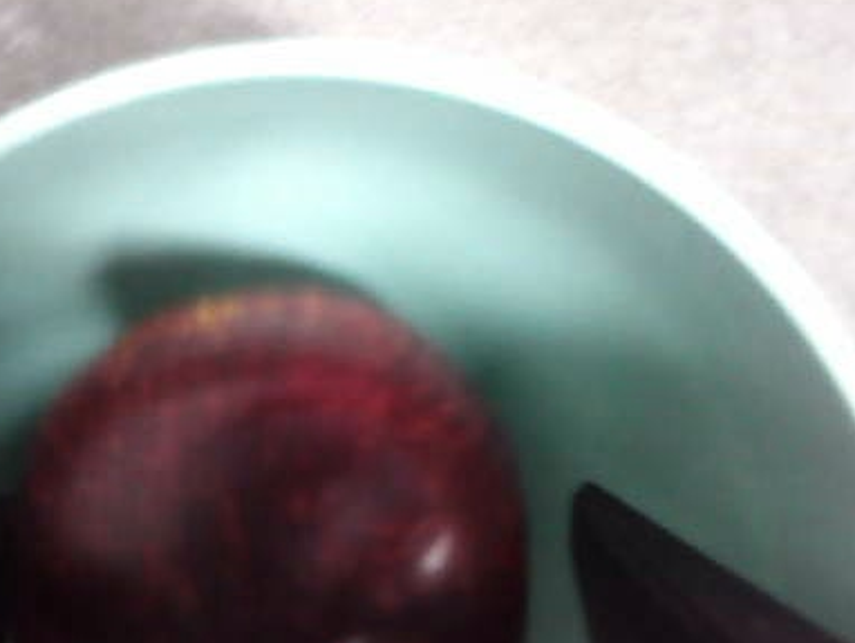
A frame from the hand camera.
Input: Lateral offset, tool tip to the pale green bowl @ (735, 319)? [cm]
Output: right by 4.5
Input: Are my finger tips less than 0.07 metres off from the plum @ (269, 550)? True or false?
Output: True
